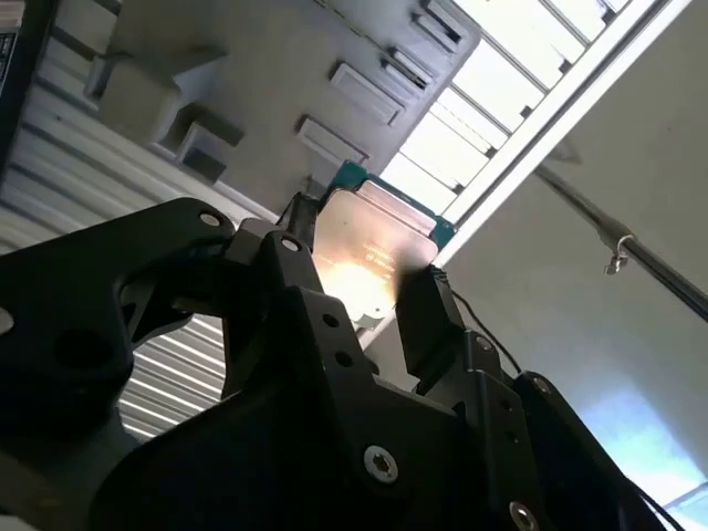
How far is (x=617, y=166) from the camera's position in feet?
4.04

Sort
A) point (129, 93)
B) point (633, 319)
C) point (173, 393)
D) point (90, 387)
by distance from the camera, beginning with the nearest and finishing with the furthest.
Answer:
point (90, 387) → point (129, 93) → point (173, 393) → point (633, 319)

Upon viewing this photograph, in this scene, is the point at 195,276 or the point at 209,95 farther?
the point at 209,95

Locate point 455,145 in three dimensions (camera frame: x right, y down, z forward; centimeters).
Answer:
(8.4, -9.8, 35.9)

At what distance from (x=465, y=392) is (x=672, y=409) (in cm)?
217.3

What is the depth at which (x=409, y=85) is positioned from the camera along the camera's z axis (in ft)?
1.00

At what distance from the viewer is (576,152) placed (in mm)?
1210

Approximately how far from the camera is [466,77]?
33.2cm

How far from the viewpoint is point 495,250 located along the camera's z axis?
53.81 inches

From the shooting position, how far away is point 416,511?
0.06 m

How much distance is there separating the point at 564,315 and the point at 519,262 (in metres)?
0.29

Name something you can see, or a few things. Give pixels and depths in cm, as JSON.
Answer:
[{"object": "cpu", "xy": [371, 243], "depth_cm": 14.3}]

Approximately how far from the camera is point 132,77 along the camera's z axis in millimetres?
194

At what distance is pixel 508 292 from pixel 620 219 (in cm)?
39.7

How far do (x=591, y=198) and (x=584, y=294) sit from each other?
0.35m

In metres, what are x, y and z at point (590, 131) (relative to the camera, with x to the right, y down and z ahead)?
(0.645, -0.363, 1.180)

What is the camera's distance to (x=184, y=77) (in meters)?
0.23

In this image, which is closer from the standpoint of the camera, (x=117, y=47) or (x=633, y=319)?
(x=117, y=47)
